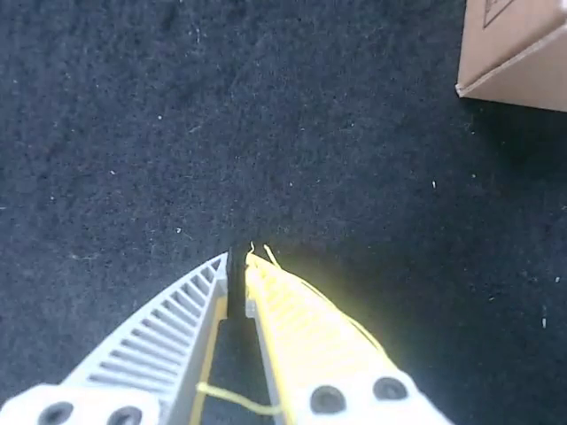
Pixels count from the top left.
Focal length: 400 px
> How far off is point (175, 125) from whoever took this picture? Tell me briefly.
Roughly 6.0 in.
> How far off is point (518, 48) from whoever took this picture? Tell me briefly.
Roughly 4.3 in.
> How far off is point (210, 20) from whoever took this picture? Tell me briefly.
Roughly 6.0 in.
